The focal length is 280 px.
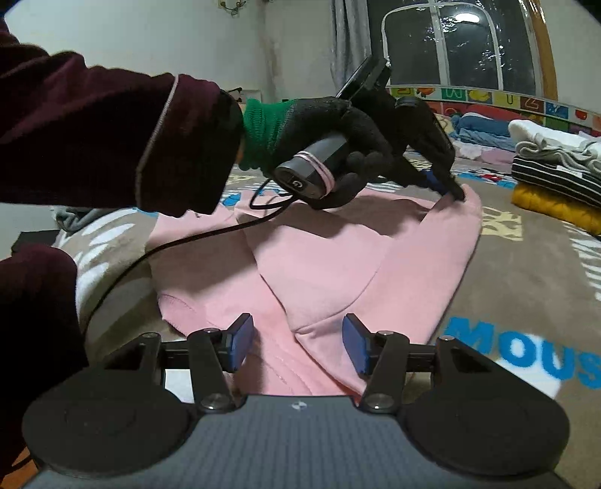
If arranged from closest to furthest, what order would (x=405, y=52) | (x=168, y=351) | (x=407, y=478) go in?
(x=407, y=478)
(x=168, y=351)
(x=405, y=52)

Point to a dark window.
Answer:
(451,45)

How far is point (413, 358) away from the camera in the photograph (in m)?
0.083

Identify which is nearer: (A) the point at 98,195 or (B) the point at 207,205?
(A) the point at 98,195

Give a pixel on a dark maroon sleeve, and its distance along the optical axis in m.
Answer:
(94, 131), 0.127 m

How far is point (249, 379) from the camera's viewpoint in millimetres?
125

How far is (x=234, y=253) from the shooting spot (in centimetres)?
24.5

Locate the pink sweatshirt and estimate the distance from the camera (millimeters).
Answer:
[338, 270], 203 millimeters

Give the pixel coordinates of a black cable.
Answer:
(180, 240)

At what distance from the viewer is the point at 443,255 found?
20.7cm

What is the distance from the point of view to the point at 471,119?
1010 mm

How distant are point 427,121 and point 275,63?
7.917 feet

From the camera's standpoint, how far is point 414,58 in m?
1.381

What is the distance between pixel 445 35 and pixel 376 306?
1.943 m

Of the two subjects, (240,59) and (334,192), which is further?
(240,59)

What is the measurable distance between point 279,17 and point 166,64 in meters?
1.107

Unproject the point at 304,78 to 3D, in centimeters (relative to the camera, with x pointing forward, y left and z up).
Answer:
(194.2, -5.7, 140.6)

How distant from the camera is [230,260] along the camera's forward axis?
235mm

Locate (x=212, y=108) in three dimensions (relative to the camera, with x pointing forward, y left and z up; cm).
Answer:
(17.0, 5.9, 10.0)

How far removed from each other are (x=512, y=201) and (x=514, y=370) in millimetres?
391

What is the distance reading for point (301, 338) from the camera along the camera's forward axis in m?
0.143
